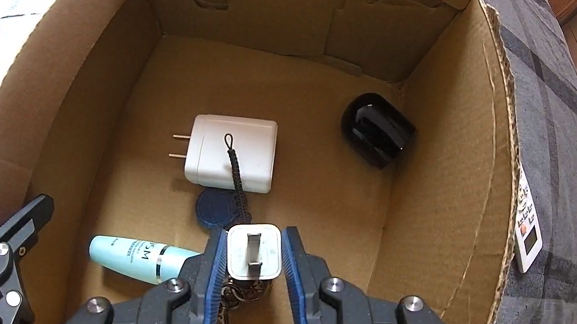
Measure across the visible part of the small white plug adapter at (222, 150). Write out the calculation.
Actual span ≈ 4.2 cm
Edges: (218, 187), (226, 116)
Span in the image = √((226 − 218)² + (187 − 116)²) = 71 px
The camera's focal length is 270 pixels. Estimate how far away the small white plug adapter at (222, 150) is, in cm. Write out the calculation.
Depth = focal length × actual span ÷ span in the image = 270 × 4.2 ÷ 71 = 16.0 cm
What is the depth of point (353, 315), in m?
0.062
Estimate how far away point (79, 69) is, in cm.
12.0
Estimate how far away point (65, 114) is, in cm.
12.6
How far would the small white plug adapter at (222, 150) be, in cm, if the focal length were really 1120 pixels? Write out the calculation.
Depth = focal length × actual span ÷ span in the image = 1120 × 4.2 ÷ 71 = 66.3 cm
